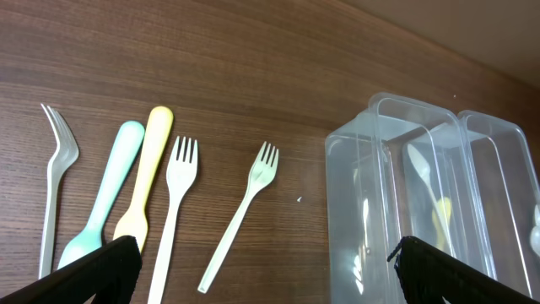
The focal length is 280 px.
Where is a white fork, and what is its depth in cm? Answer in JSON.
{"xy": [62, 160], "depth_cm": 23.1}
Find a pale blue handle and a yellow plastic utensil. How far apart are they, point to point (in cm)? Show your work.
Pale blue handle: pixel (128, 140), depth ≈ 25.2 cm
Yellow plastic utensil: pixel (132, 226), depth ≈ 23.5 cm
Difference in the image plane ≈ 7.6 cm
Depth difference = 25.2 - 23.5 = 1.7 cm
Straight-line distance = sqrt(difference in the image plane^2 + depth difference^2) = sqrt(7.6^2 + 1.7^2) = 7.8 cm
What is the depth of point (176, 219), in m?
0.258
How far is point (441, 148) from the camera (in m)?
0.328
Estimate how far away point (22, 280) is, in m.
0.204
